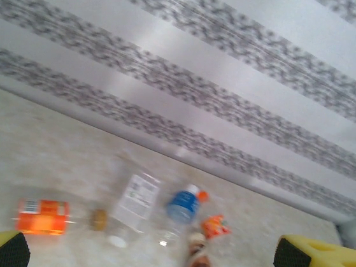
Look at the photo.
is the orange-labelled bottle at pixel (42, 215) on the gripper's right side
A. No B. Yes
A

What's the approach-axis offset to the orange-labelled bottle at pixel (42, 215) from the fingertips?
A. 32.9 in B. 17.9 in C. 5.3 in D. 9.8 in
D

